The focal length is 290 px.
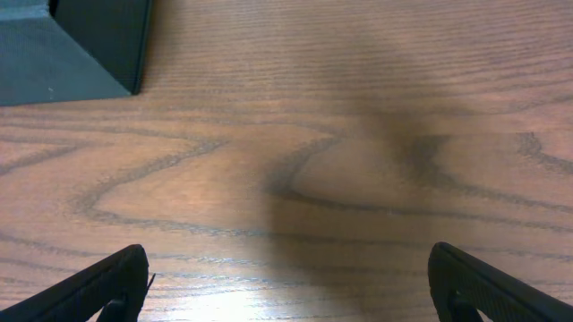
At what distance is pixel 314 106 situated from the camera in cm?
21.5

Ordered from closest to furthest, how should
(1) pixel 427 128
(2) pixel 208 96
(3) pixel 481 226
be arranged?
(3) pixel 481 226
(1) pixel 427 128
(2) pixel 208 96

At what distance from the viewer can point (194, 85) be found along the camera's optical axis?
0.229 metres

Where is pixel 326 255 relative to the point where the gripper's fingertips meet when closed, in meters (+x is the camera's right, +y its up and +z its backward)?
(0.027, -0.025, -0.087)

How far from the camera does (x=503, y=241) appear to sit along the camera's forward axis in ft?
0.579

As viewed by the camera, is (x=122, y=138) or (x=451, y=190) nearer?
(x=451, y=190)

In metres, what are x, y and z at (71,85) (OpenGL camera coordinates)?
(-0.154, 0.054, -0.208)

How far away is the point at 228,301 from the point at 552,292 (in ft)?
0.620

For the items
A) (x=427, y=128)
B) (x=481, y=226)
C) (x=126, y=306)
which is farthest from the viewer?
(x=427, y=128)

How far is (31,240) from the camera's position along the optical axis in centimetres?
20.0

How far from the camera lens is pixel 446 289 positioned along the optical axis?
8.3 centimetres

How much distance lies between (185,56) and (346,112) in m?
0.139

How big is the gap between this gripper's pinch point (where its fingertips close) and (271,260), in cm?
9.4

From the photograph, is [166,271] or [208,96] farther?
[208,96]

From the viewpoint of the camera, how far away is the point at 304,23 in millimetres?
240

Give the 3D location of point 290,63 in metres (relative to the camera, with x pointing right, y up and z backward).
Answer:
(0.005, 0.076, -0.229)

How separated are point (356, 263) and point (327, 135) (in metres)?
0.087

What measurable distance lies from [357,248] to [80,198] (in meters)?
0.196

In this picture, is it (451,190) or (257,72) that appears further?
(257,72)

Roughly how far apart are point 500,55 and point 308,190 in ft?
0.587

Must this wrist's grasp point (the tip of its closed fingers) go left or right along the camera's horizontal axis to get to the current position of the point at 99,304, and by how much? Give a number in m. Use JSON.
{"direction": "left", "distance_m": 0.048}

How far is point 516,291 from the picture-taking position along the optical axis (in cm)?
6.2

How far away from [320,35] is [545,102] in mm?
169

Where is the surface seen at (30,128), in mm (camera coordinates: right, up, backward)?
(-201, 25, -228)

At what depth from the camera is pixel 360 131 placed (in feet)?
0.678

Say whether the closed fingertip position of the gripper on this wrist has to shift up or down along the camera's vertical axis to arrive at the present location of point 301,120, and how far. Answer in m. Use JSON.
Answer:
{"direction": "up", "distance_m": 0.064}

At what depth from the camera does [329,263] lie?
0.181 meters
